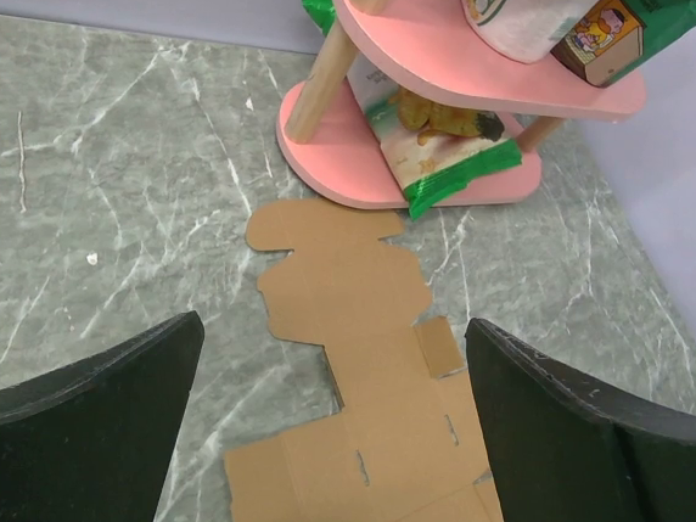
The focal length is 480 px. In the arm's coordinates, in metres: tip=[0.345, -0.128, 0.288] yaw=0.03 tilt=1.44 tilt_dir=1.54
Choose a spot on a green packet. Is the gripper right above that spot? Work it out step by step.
Green packet: pixel (439, 147)
Spot straight below the gripper: (195, 459)
Gap right in the image ≈ 0.183 m
Gap up in the image ≈ 0.314 m
Image right, in the arm's axes = (cos(yaw), sin(yaw)) = (cos(0.03), sin(0.03)) = (1.000, 0.030)
Image up, in the arm's axes = (-sin(yaw), cos(yaw)) = (-0.030, 1.000)
Move = gap right × image right + gap up × image up = 0.183 × (1.000, 0.030) + 0.314 × (-0.030, 1.000) = (0.174, 0.319) m
Goal = tip + move = (0.345, -0.128) + (0.174, 0.319) = (0.519, 0.191) m
Length of the move = √(0.174² + 0.319²) = 0.363 m
Lined up (within 0.02 m)? 0.363 ≥ 0.02, so no
